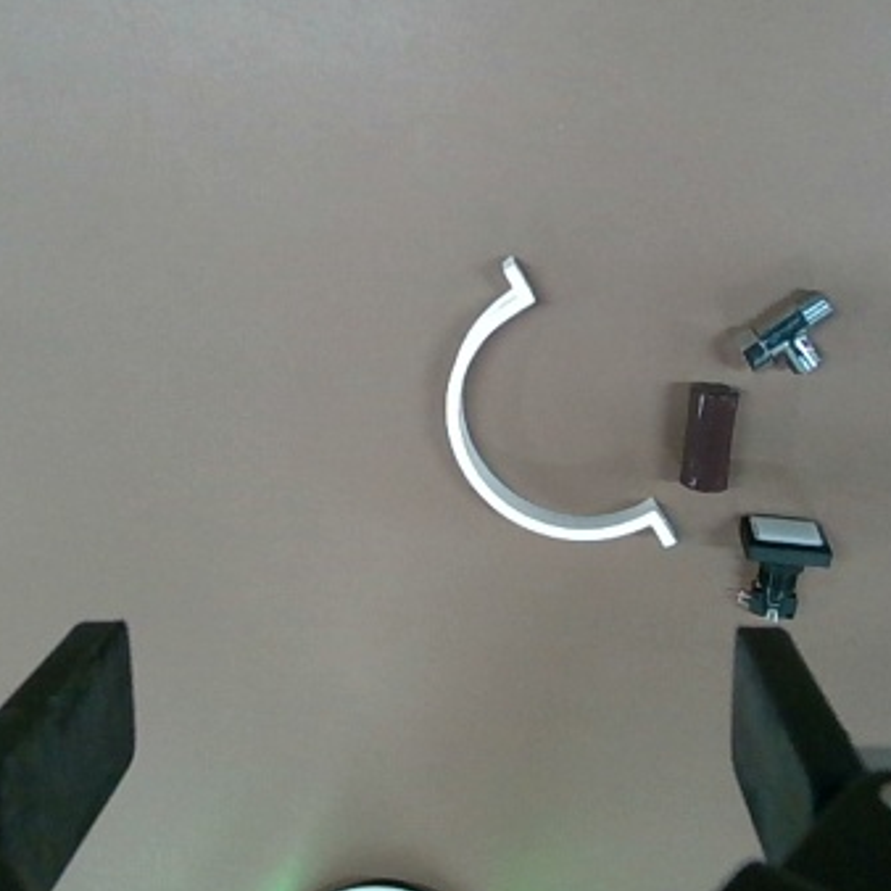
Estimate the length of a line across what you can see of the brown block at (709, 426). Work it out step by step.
True span ~ 6.6 cm
Opposite edges: (702, 492), (715, 382)
Apparent span = sqrt((715 - 702)**2 + (492 - 382)**2) = 111 px
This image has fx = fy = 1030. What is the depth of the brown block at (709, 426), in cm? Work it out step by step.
Depth = focal length * true span / apparent span = 1030 * 6.6 / 111 = 61.2 cm
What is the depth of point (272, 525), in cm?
65.8
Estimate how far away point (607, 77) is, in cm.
59.5
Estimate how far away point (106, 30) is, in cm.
60.7
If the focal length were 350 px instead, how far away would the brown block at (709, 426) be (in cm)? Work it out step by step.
Depth = focal length * true span / apparent span = 350 * 6.6 / 111 = 20.8 cm
